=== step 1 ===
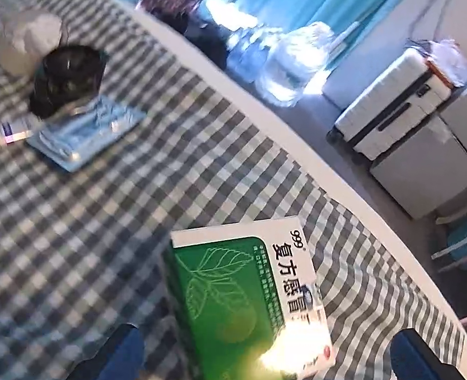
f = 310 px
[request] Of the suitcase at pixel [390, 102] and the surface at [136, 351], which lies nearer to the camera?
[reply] The surface at [136, 351].
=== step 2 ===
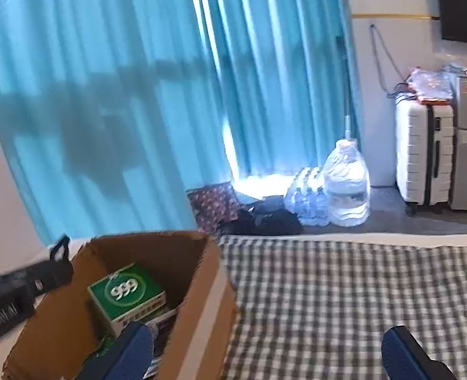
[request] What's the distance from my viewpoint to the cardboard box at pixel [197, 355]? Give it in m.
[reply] 0.282 m.
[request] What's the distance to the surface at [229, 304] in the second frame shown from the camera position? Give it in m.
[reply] 0.390 m.
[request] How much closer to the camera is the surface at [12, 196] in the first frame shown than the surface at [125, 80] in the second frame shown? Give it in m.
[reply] 0.988 m.
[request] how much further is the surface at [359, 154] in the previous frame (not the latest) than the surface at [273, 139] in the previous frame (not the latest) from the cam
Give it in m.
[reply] 1.220 m.
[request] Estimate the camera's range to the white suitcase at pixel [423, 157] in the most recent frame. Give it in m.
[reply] 1.410 m.
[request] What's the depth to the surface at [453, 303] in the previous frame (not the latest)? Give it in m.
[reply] 1.286 m.
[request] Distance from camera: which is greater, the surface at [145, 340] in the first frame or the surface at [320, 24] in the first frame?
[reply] The surface at [320, 24] in the first frame.
